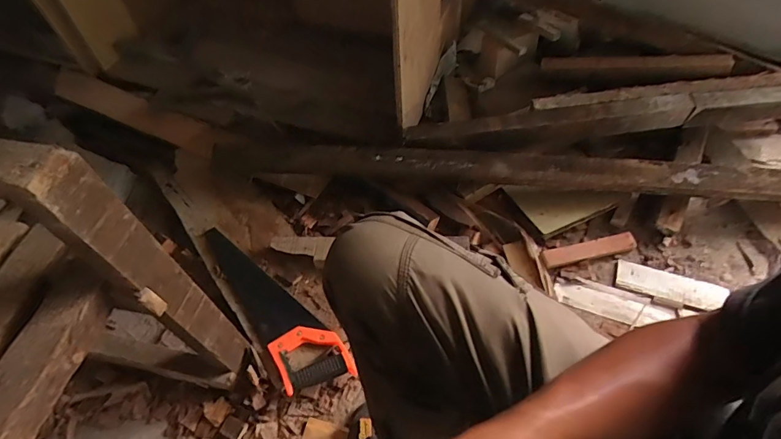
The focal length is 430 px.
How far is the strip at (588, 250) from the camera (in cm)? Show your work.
Edge pixels: (542, 260), (635, 240)
Physical span ≈ 19.8 cm
Span in the image = √((635 - 542)² + (260 - 240)²) = 95 px
Depth = focal length · physical span / span in the image = 430 · 19.8 / 95 = 89.6 cm
